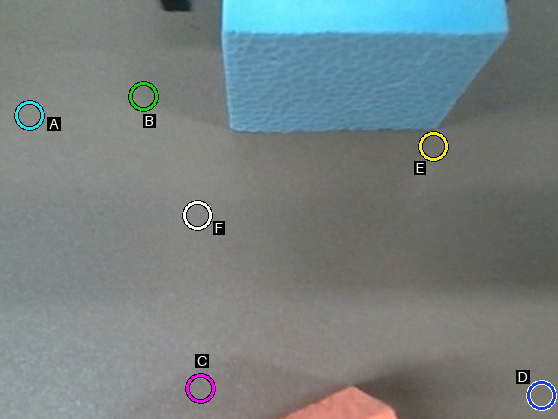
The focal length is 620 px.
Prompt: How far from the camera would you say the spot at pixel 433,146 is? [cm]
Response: Roughly 17.6 cm.

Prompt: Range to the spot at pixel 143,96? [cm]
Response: Maybe 17.9 cm.

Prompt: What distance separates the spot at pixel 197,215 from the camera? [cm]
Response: 17.2 cm from the camera.

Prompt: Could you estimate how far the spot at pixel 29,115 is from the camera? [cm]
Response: I'd estimate 17.7 cm.

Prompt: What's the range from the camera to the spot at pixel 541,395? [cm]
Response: About 16.3 cm from the camera.

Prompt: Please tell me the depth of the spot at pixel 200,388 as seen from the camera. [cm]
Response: Somewhere near 16.3 cm.

